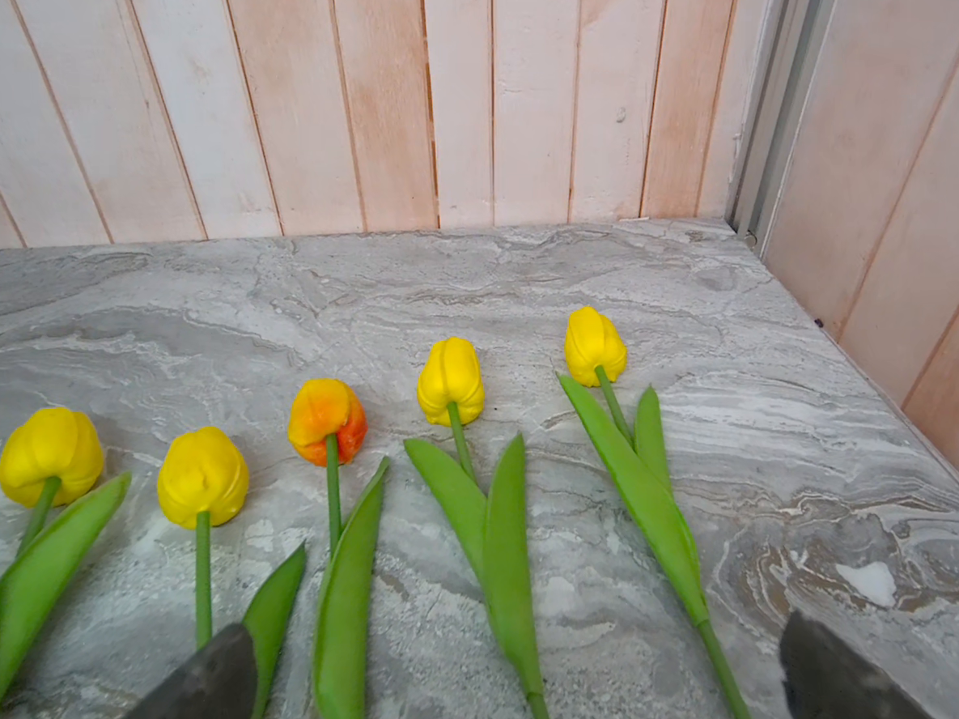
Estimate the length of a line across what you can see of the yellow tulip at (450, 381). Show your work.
Physical size ~ 3.2 cm
Edges: (417, 388), (481, 376)
Size in the image = sqrt((481 - 417)**2 + (388 - 376)**2) = 65 px
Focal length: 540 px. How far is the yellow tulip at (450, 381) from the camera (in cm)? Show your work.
Distance from the camera = focal length * physical size / size in the image = 540 * 3.2 / 65 = 26.6 cm
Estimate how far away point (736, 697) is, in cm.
18.2
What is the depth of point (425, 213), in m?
0.475
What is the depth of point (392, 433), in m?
0.281
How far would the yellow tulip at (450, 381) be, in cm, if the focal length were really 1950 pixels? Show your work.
Distance from the camera = focal length * physical size / size in the image = 1950 * 3.2 / 65 = 96.0 cm
